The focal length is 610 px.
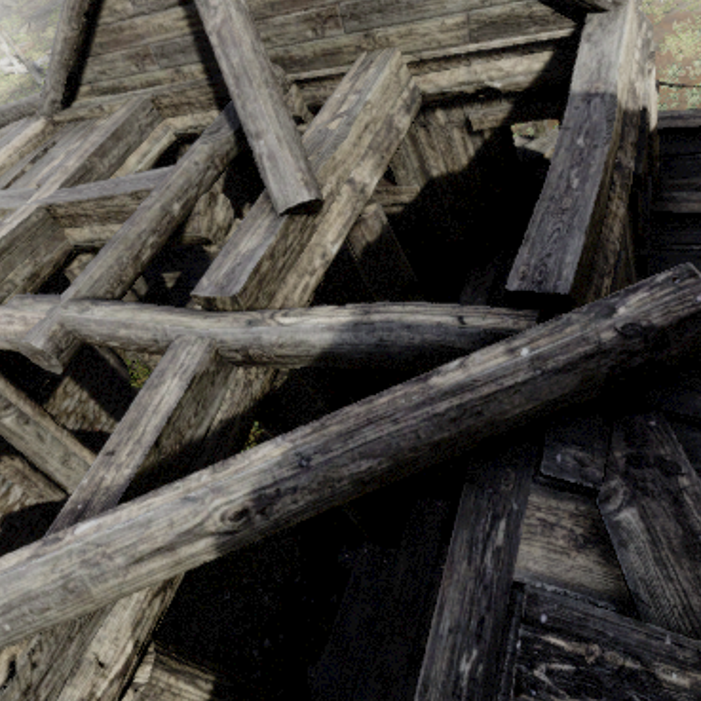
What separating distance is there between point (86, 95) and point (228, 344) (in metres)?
7.16

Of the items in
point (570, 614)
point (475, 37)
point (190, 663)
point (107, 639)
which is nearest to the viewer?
point (570, 614)

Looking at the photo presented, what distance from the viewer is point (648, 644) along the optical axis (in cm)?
228

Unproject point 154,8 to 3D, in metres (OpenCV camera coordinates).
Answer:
(-2.53, -4.45, 7.78)

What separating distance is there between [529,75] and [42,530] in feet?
34.8

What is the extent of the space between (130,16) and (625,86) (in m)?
6.37

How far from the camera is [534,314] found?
3470mm

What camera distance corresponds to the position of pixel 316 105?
8.05 m

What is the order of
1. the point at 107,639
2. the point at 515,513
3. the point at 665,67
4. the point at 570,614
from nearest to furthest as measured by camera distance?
the point at 570,614 < the point at 515,513 < the point at 107,639 < the point at 665,67

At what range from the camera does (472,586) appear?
2.69 meters

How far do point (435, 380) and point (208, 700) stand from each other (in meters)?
3.10

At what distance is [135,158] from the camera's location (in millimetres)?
8601

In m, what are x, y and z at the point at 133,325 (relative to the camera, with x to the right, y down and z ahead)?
(-1.73, -0.21, 4.91)

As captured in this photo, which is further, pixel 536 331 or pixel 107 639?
pixel 107 639

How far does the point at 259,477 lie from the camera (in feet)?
9.82

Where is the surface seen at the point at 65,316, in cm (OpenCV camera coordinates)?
(-248, -31, 534)

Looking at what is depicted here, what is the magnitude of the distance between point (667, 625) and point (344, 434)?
153cm

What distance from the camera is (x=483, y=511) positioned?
2.88 meters

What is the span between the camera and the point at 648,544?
8.39 ft

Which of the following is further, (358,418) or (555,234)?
(555,234)

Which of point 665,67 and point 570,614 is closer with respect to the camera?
point 570,614

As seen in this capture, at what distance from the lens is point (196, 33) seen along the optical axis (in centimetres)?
782

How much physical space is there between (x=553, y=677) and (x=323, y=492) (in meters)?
1.23
